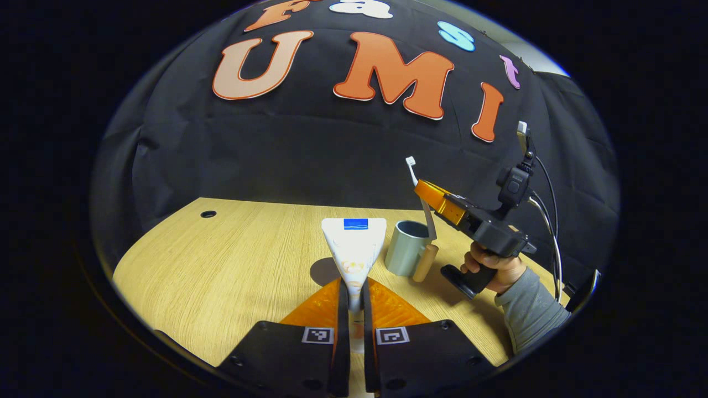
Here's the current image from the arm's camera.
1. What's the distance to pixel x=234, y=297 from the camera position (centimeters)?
21.2 cm
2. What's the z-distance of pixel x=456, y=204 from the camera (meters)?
0.203 m
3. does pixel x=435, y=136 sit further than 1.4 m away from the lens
no
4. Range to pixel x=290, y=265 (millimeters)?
332 mm
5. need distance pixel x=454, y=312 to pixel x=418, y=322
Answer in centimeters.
28.7 cm
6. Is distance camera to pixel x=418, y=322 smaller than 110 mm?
yes
